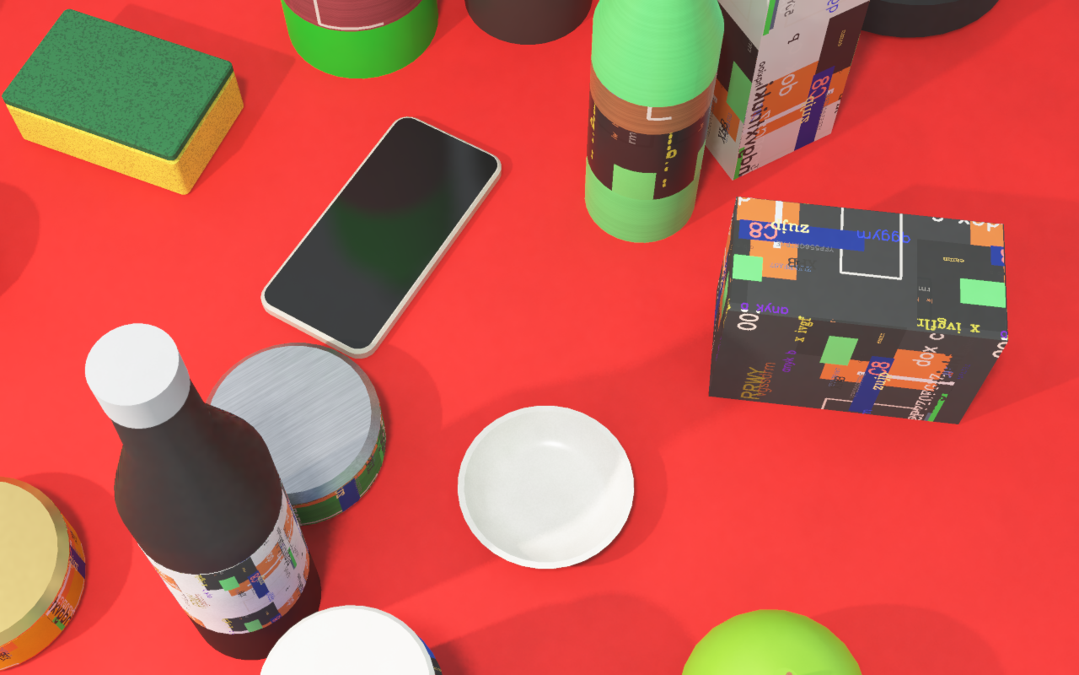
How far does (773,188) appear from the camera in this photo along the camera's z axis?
772 mm

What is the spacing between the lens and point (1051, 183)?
774 mm

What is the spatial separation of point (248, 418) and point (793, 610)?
26.9cm

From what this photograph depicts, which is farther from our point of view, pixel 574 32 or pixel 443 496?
pixel 574 32

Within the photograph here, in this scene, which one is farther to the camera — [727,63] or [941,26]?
[941,26]

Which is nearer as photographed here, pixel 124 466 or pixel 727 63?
pixel 124 466

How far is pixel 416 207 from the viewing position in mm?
756

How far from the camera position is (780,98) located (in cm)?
72.8

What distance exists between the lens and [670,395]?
0.711m

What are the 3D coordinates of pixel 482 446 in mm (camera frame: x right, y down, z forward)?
(-27, 52, 683)

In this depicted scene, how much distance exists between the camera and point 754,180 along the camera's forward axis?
2.542ft

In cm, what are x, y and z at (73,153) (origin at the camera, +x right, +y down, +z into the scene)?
(-25.5, -10.0, 77.8)

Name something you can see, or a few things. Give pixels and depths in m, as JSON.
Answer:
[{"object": "bottle", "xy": [202, 498], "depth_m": 0.510}, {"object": "bowl", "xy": [545, 487], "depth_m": 0.683}]

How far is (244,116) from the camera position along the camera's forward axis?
796 mm

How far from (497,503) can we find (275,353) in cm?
12.9

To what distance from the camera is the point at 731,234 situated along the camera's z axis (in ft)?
2.203

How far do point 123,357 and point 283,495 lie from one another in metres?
0.124

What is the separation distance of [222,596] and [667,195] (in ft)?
0.987
